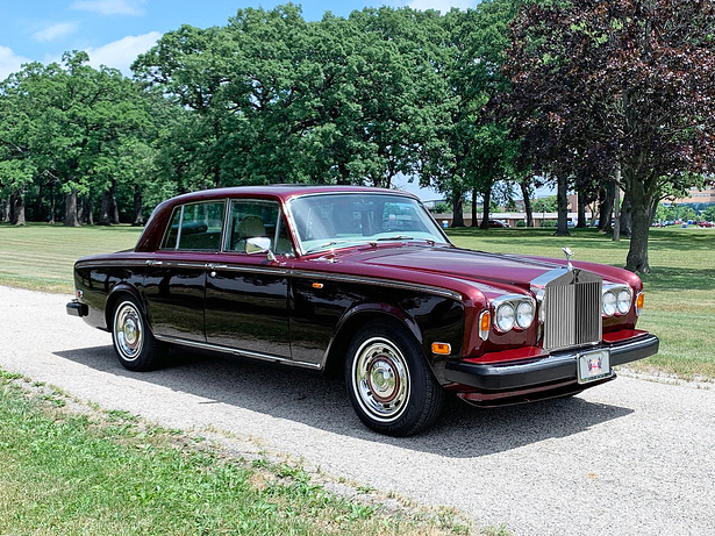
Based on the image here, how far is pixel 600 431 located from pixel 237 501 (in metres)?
2.68

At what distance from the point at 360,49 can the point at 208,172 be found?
1289 cm

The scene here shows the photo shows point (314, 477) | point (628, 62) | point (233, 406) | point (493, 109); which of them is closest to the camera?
point (314, 477)

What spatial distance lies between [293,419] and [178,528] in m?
2.29

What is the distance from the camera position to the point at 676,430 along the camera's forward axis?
5.57 m

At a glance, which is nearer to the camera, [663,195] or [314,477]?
[314,477]

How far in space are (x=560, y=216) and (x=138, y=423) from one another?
5069 cm

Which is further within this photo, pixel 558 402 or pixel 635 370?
pixel 635 370

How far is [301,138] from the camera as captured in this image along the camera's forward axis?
4674cm

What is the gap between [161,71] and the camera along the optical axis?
7165cm

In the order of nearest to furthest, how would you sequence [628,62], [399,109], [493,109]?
[628,62], [493,109], [399,109]

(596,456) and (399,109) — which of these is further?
(399,109)

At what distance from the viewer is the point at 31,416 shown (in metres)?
5.77

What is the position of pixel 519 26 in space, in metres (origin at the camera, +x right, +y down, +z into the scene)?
(3.75, -5.60, 19.19)

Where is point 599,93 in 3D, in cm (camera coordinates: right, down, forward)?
(520, -375, 1775)

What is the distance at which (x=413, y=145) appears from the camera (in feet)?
167

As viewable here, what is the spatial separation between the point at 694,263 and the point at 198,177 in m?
36.3

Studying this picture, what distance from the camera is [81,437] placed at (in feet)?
17.3

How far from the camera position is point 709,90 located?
678 inches

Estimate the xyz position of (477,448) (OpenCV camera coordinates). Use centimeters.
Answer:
(76, 114, 525)

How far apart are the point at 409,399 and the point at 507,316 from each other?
83 cm

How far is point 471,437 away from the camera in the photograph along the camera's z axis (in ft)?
18.0

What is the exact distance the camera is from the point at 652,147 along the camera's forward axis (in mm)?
17959
